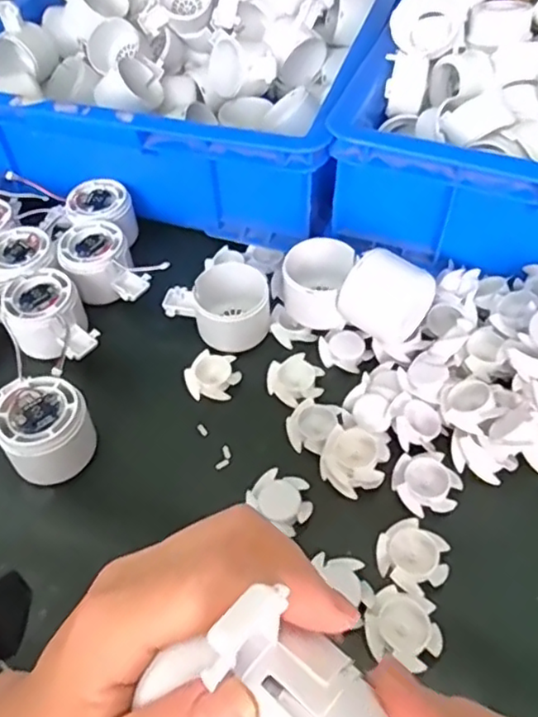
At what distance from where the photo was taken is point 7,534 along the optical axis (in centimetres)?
41.2

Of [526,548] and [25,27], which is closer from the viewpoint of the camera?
[526,548]

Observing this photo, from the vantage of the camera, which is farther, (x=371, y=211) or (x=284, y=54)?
(x=284, y=54)

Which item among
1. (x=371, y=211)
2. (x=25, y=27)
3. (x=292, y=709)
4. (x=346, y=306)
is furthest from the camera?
(x=25, y=27)

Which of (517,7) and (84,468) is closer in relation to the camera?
(84,468)

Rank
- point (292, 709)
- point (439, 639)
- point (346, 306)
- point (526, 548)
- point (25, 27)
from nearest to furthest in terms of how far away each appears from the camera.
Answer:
point (292, 709), point (439, 639), point (526, 548), point (346, 306), point (25, 27)

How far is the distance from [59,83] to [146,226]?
0.217m

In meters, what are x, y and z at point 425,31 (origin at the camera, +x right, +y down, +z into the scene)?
(0.133, -0.278, 0.510)

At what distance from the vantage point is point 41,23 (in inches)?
25.68

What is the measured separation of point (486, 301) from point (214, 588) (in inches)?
14.03

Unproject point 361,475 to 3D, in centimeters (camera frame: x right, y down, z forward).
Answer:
(5.8, 7.3, 40.3)

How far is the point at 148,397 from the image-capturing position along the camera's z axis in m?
0.470

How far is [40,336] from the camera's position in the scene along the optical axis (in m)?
0.461

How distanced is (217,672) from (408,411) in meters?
0.296

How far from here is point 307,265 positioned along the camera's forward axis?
479 mm

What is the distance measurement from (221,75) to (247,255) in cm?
23.0

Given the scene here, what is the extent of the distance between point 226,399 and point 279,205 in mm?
171

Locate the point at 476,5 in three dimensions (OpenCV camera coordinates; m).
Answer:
(0.179, -0.304, 0.516)

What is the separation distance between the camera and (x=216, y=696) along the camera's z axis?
0.527 feet

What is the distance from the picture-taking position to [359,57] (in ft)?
1.692

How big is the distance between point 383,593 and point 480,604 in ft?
0.180

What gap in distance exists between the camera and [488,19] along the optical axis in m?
0.518

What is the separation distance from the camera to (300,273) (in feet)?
1.579
